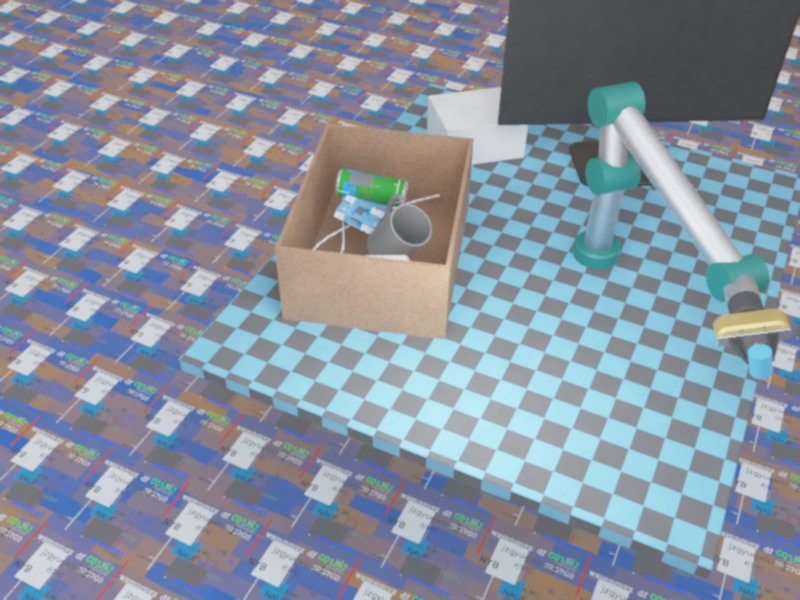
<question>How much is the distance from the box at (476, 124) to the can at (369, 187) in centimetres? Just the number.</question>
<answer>38</answer>
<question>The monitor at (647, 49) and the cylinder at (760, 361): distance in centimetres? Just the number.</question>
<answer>77</answer>
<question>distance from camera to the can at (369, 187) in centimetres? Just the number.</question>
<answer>166</answer>
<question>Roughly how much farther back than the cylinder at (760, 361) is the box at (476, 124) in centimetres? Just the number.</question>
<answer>62</answer>
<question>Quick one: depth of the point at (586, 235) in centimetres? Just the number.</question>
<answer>171</answer>
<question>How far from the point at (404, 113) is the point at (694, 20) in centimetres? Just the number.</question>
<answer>70</answer>
